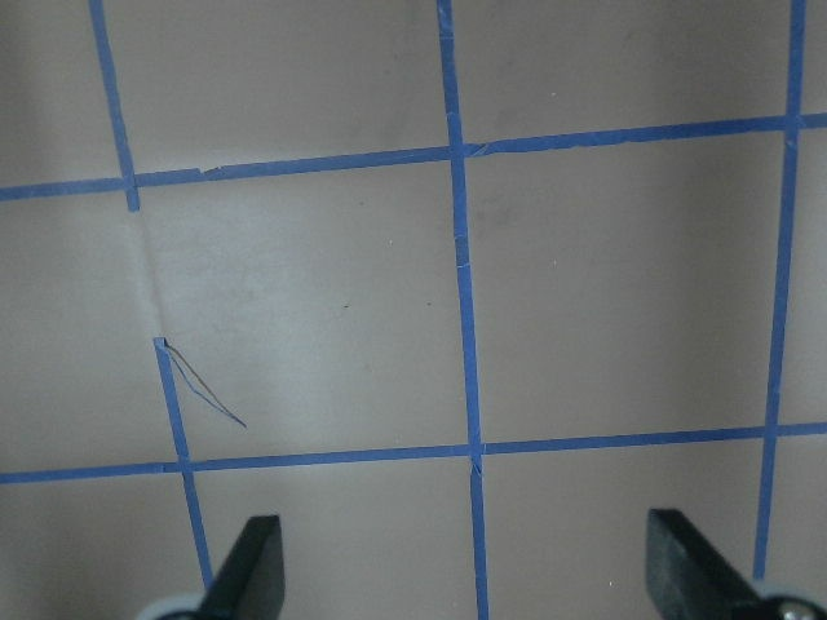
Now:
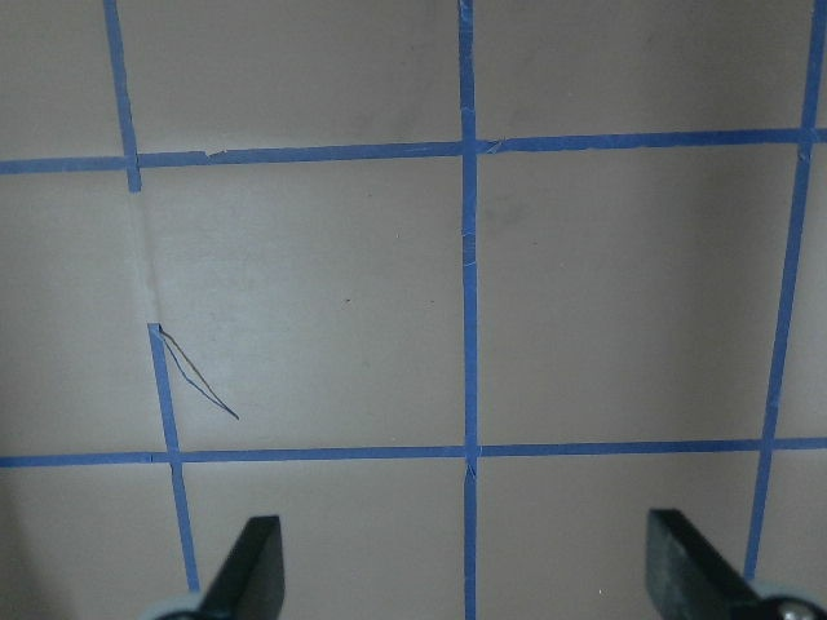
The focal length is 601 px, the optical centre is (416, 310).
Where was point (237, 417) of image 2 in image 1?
[244, 425]
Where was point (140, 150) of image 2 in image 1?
[137, 171]
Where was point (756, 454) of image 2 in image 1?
[760, 441]
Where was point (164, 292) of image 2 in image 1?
[168, 307]
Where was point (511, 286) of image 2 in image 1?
[505, 285]
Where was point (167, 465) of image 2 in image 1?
[179, 475]
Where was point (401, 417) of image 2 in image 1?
[404, 419]
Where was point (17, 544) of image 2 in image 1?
[39, 557]
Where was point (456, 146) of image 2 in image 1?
[444, 151]
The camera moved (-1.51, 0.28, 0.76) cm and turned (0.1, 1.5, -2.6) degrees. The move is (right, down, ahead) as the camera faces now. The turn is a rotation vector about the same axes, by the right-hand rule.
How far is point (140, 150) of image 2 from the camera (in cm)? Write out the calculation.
Same point in image 1: (137, 171)
Lens distortion: small
Without the rotation = (137, 171) rotated by (-0.1, -1.5, 2.6) degrees = (124, 157)
Disparity in x = 124 − 140 = -16 px
Pixels from centre = 124 − 416 = -292 px
Depth = (focal length × move right − pixels from centre × move ahead) ÷ disparity = (601 × (-1.51) − (-292) × 0.76) ÷ (-16) = (-907.51 − (-221.92)) ÷ (-16) = -685.59 ÷ (-16) = 42.8 cm
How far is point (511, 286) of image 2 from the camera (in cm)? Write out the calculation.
Same point in image 1: (505, 285)
Lens distortion: small
Without the rotation = (505, 285) rotated by (-0.1, -1.5, 2.6) degrees = (490, 290)
Disparity in x = 490 − 511 = -21 px
Pixels from centre = 490 − 416 = 74 px
Depth = (focal length × move right − pixels from centre × move ahead) ÷ disparity = (601 × (-1.51) − 74 × 0.76) ÷ (-21) = (-907.51 − 56.24) ÷ (-21) = -963.75 ÷ (-21) = 45.9 cm
